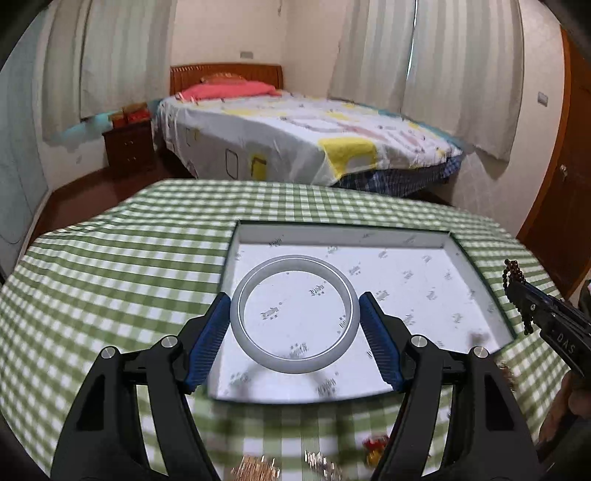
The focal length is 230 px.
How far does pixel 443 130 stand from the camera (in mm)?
1237

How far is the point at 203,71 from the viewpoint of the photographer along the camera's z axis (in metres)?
1.718

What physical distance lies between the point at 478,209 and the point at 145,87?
9.833 feet

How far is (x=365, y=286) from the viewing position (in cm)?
25.5

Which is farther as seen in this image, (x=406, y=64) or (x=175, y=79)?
(x=175, y=79)

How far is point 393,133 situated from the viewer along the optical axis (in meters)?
0.890

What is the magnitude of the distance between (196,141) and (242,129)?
48.3cm

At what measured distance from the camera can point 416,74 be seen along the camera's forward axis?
120.7cm

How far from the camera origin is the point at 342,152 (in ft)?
1.700

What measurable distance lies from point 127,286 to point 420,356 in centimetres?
28.9

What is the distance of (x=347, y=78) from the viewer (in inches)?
65.47

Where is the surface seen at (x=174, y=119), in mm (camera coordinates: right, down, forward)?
(-852, -833, 1266)

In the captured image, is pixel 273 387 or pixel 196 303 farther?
pixel 196 303

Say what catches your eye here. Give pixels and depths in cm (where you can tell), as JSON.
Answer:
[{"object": "bangle", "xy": [294, 365]}, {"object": "tray", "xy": [480, 274], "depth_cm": 23.8}]

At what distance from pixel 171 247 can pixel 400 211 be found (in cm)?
43.0

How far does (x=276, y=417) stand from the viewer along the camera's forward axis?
13.8 cm

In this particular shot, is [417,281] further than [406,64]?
No

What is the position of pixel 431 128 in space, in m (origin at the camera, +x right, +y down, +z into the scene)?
(0.997, -0.812, 1.315)
